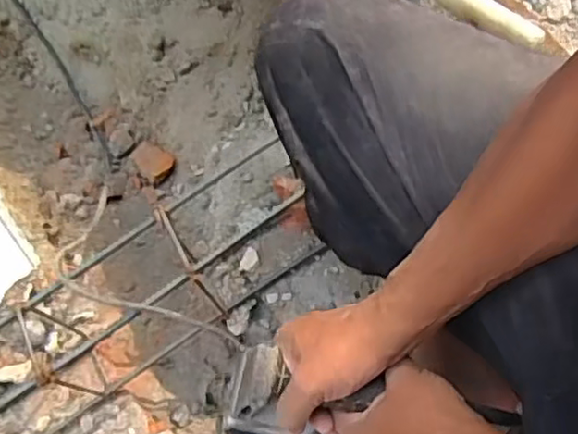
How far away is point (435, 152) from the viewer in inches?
18.38

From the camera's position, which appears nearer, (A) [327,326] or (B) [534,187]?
(B) [534,187]

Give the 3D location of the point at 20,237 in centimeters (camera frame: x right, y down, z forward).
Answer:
(-35.1, 3.3, 97.4)

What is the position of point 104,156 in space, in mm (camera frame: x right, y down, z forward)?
(-271, -89, 1090)

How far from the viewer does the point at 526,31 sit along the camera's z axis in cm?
64.3

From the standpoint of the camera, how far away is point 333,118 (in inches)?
19.09

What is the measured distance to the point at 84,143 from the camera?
1.134m

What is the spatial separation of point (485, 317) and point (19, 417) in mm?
689

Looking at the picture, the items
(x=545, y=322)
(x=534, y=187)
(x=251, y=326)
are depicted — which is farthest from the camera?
(x=251, y=326)

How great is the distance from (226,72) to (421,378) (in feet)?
2.264

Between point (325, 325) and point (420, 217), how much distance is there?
112 mm

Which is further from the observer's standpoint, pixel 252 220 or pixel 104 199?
pixel 104 199

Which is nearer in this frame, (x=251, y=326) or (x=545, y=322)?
(x=545, y=322)

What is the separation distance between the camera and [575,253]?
418mm

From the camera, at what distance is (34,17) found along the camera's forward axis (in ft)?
3.908

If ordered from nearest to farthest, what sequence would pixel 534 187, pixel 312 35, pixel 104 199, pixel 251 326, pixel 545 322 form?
pixel 534 187
pixel 545 322
pixel 312 35
pixel 251 326
pixel 104 199

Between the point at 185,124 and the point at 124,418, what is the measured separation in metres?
0.448

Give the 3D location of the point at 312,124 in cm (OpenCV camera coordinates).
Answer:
(2.2, -6.9, 49.4)

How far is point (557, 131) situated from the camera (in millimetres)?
371

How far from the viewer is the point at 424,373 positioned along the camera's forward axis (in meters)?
0.483

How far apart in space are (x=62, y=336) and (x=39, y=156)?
357 mm

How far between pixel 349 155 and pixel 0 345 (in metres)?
0.651

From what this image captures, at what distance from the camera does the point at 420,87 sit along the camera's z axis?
46.7 cm
